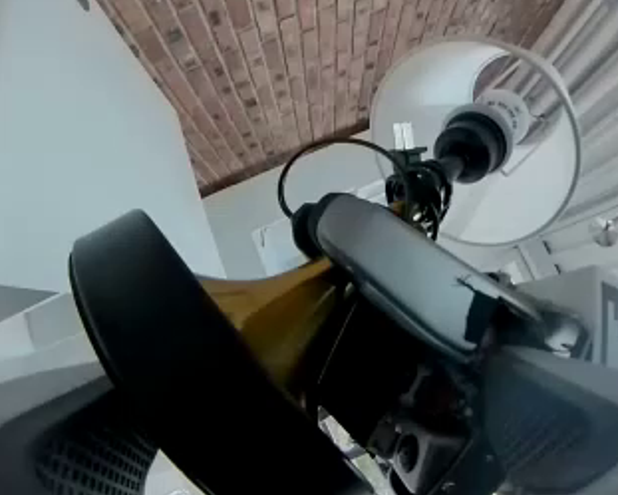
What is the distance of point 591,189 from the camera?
64.81 inches

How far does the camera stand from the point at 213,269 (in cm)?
73.3

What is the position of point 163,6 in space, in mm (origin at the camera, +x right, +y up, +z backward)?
(-341, 533, -522)

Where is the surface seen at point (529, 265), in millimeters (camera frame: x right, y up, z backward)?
(2065, -212, -2423)

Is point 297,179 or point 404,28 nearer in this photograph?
point 404,28

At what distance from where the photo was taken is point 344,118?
50.21 inches

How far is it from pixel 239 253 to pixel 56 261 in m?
1.04

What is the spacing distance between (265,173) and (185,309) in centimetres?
136.5

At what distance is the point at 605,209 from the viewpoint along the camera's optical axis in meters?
1.59

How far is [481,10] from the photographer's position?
2.790 feet

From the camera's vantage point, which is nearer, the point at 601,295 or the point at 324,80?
the point at 601,295

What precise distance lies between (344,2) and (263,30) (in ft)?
0.82

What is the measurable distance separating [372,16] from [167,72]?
2.102 feet

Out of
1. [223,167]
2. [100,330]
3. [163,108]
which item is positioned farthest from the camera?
[223,167]

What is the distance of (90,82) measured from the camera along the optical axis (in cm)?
39.5

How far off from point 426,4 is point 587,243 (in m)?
2.33

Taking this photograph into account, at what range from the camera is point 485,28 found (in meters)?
0.97

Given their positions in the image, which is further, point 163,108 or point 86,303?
point 163,108

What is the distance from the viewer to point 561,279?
0.13 metres

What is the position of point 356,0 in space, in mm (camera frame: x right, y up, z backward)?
(129, 708, -689)

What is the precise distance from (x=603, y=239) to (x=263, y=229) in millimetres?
1971

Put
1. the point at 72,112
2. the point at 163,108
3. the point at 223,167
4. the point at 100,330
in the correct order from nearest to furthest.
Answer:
the point at 100,330
the point at 72,112
the point at 163,108
the point at 223,167

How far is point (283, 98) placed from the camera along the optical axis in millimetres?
998
